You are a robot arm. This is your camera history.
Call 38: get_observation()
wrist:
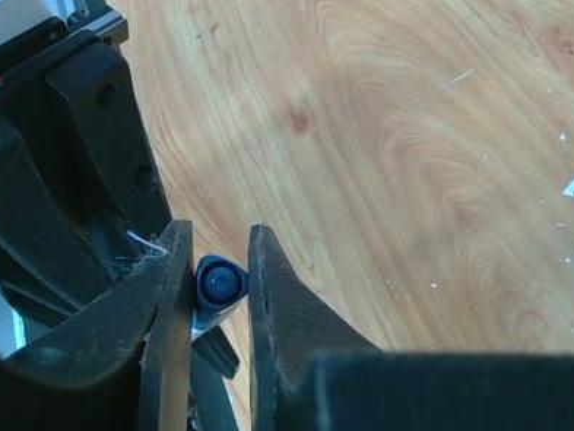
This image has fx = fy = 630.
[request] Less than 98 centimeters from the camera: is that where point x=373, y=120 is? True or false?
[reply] true
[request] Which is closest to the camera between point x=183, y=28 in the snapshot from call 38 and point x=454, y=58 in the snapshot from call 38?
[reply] point x=454, y=58 in the snapshot from call 38
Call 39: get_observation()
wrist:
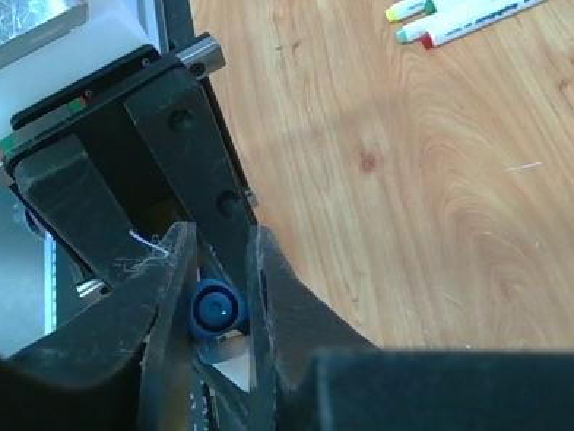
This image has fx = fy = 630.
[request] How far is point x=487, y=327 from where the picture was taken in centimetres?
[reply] 39.1 centimeters
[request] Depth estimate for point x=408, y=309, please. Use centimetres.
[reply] 41.1 centimeters
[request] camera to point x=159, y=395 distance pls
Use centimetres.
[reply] 8.1 centimeters
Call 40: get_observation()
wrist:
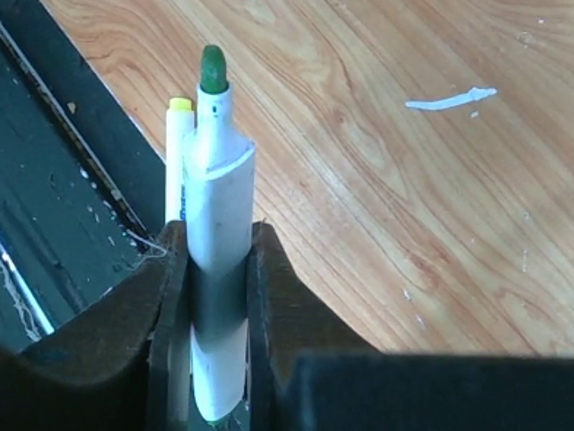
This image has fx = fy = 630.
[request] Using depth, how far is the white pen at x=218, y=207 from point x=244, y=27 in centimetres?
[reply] 18.8 centimeters
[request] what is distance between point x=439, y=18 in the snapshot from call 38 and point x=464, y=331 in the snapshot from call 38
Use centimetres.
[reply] 19.2 centimeters
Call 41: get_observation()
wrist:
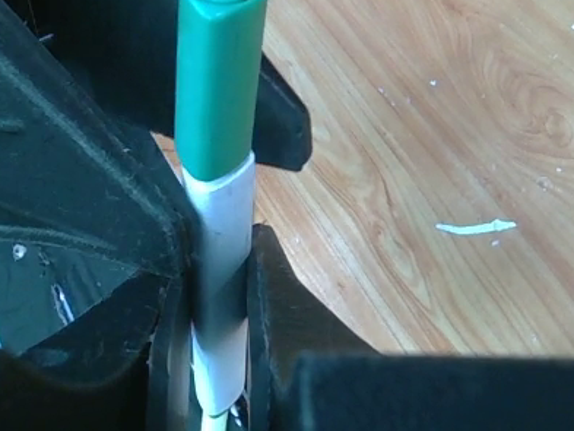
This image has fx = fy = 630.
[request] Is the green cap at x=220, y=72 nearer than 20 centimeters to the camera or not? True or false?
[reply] true
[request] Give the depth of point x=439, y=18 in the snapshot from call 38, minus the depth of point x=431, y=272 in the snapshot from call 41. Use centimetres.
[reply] 9.8 centimeters
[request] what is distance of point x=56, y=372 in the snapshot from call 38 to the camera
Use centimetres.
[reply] 6.8 centimeters
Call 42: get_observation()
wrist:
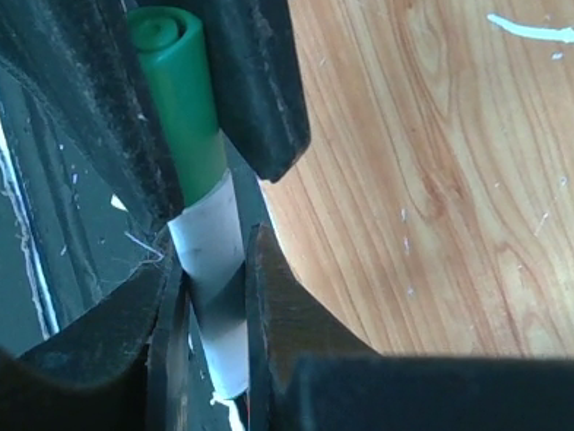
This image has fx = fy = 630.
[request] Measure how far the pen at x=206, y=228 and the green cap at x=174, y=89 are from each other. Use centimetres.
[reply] 2.9 centimeters
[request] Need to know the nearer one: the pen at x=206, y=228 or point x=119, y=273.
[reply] the pen at x=206, y=228
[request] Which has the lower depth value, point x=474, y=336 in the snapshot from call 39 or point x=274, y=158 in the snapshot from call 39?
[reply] point x=474, y=336 in the snapshot from call 39
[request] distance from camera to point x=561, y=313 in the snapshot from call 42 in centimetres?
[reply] 21.6 centimeters
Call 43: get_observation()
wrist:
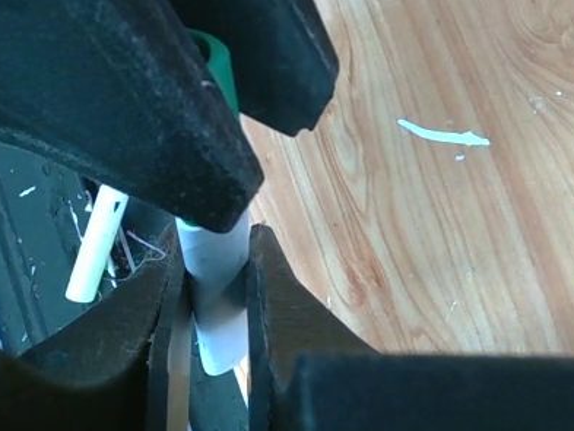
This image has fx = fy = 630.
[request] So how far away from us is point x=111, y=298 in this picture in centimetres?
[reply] 9.6 centimeters
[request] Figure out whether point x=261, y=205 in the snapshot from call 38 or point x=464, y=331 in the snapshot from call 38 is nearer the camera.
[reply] point x=464, y=331 in the snapshot from call 38
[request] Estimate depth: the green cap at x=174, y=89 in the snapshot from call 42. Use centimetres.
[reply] 7.9 centimeters
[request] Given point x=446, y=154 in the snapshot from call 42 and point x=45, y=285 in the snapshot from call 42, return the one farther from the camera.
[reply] point x=45, y=285 in the snapshot from call 42
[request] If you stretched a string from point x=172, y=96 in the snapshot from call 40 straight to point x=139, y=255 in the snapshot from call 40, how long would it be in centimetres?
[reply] 7.6 centimeters
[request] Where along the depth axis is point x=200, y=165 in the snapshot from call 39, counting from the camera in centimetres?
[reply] 18.9 centimeters
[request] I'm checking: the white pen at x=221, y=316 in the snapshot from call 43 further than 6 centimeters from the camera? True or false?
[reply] true
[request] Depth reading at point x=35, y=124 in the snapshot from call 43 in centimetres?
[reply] 7.1 centimeters
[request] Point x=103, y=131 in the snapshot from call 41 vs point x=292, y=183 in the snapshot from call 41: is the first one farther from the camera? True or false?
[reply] false
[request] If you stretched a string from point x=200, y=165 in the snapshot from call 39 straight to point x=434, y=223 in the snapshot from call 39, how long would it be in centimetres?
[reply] 26.7 centimeters
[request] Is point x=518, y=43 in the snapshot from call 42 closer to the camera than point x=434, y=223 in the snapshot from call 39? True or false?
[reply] true
